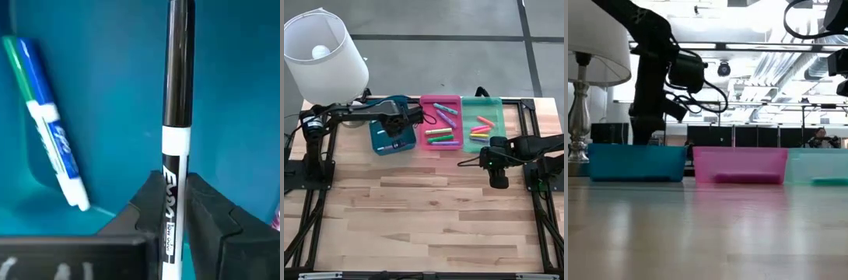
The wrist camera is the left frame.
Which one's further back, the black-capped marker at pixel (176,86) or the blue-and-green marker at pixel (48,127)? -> blue-and-green marker
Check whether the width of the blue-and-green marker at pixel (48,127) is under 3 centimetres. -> yes
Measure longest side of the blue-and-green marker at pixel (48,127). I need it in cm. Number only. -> 13.0
